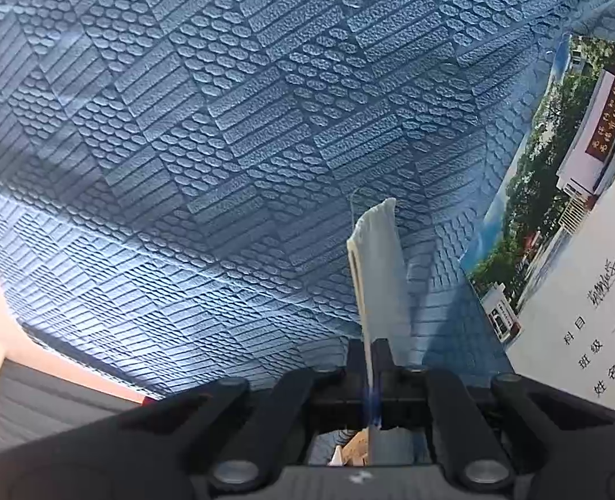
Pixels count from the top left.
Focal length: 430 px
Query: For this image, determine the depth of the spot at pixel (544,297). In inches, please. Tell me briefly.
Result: The range from the camera to the spot at pixel (544,297) is 7.3 in.
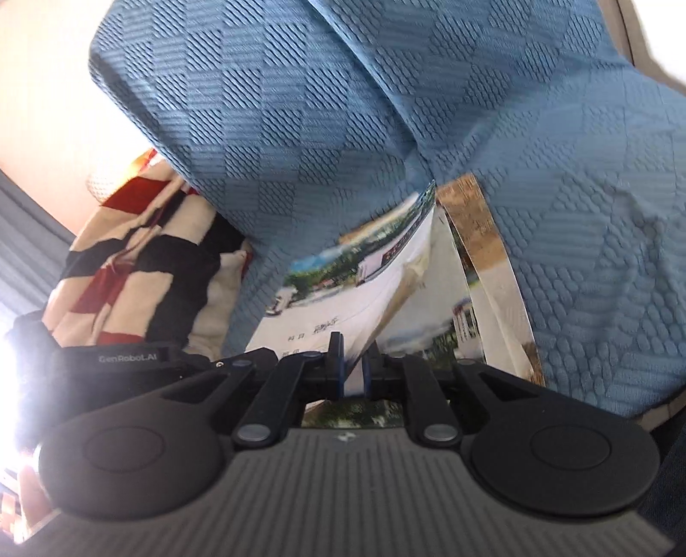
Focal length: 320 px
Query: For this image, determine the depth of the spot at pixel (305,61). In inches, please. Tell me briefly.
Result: The range from the camera to the spot at pixel (305,61) is 13.0 in.
